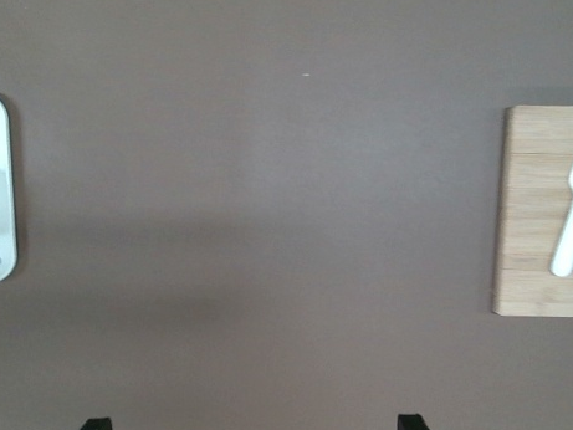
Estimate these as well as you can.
What's the as-the-crow-flies distance from the point at 332,200 to the point at 542,237?
[a] 9.5 inches [b] 18.2 inches
a
depth of the point at 466,141
[a] 10.4 inches [b] 21.6 inches
b
In this picture, how far from the camera is the point at 151,30?
[a] 11.0 inches [b] 81.3 inches [c] 21.5 inches [d] 41.8 inches
c
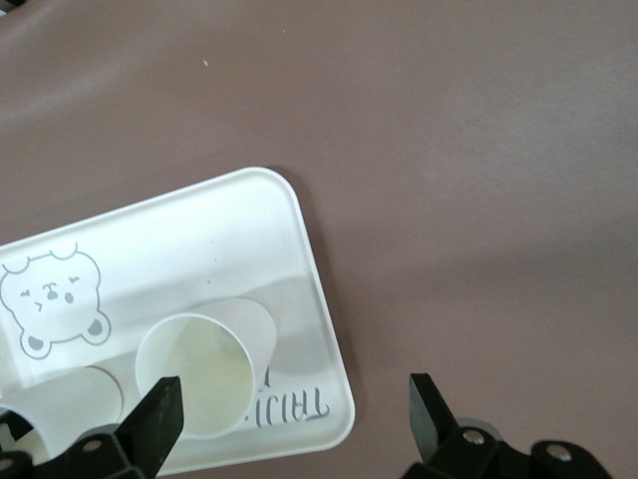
What's the as-the-crow-flies distance from the point at 133,88 to the point at 115,181?
[a] 3.0 inches [b] 0.6 inches [c] 1.0 inches [d] 1.7 inches
a
depth of the point at 241,166
[a] 11.6 inches [b] 6.4 inches [c] 21.0 inches [d] 37.9 inches
a
In this picture, how far from the camera is the point at 115,181?
[a] 38.7 inches [b] 7.0 inches [c] 12.3 inches [d] 21.8 inches
c
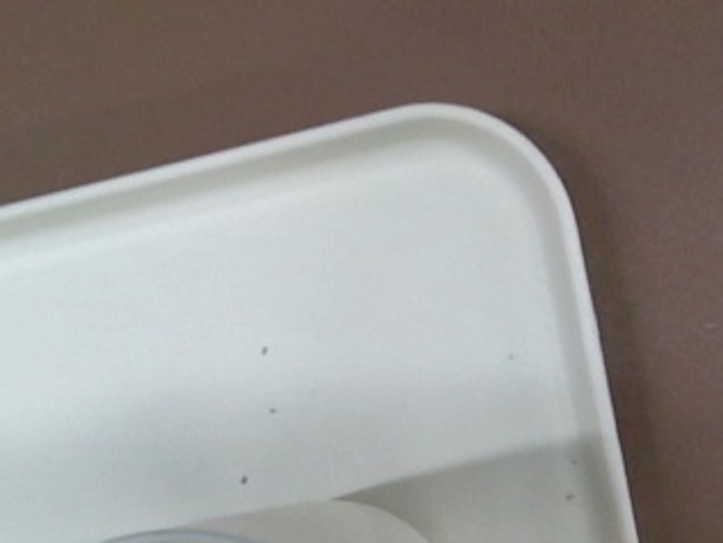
What's the as-the-crow-flies distance from the point at 573,530 to the point at 108,455?
[a] 3.2 inches [b] 2.2 inches [c] 4.5 inches [d] 1.6 inches
c
depth of the point at 108,455
[a] 8.9 inches [b] 1.2 inches [c] 2.3 inches [d] 4.6 inches
a
In this picture, how far from the camera is the point at 158,17?
[a] 4.3 inches [b] 2.0 inches [c] 9.2 inches [d] 0.9 inches
c
